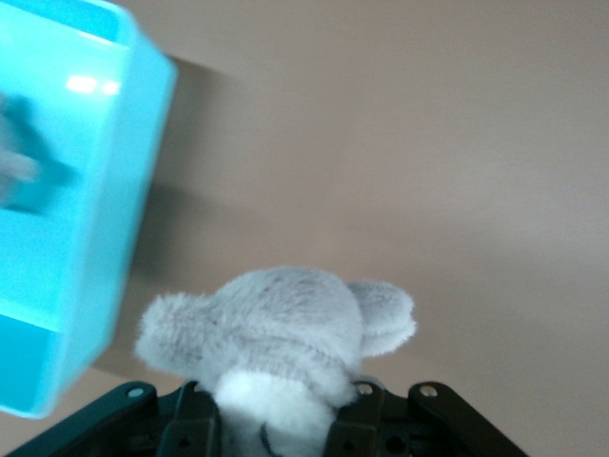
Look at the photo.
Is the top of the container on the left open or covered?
The top of the container is open.

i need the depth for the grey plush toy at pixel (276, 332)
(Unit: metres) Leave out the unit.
0.104

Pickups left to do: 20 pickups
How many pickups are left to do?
There are 20 pickups left to do.

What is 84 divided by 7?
84 divided by 7 is 12.

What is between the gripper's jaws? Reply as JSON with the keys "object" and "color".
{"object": "plush toy", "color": "grey and white"}

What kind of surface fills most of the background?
A plain, smooth beige surface

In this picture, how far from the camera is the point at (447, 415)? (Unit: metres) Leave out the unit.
0.092

